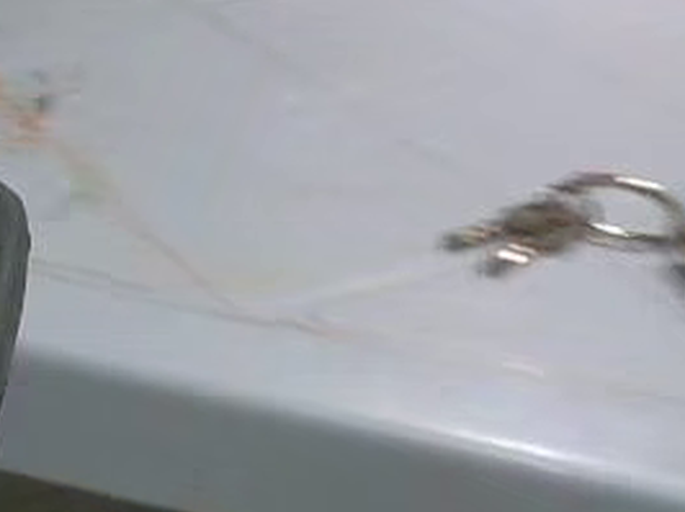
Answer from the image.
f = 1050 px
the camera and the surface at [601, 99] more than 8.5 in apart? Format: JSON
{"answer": true}
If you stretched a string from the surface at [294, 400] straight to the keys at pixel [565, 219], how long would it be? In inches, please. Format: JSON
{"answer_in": 4.3}
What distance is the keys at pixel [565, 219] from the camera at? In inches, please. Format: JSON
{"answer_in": 11.6}
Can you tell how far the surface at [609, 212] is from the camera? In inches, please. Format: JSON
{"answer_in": 11.8}
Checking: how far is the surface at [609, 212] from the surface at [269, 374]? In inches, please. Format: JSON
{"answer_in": 4.8}
